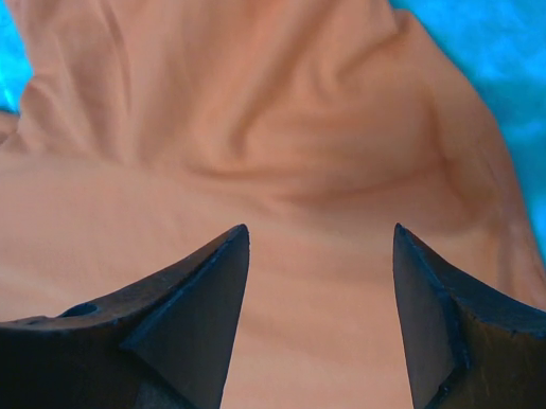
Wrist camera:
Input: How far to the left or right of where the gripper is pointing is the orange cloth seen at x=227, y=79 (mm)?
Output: From here, 42 mm left.
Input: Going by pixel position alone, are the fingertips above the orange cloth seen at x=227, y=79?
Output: No.
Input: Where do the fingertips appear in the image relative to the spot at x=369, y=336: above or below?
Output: In the image, the fingertips are above the spot at x=369, y=336.
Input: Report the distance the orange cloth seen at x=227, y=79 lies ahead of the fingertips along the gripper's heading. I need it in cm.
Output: 7.0 cm from the fingertips.
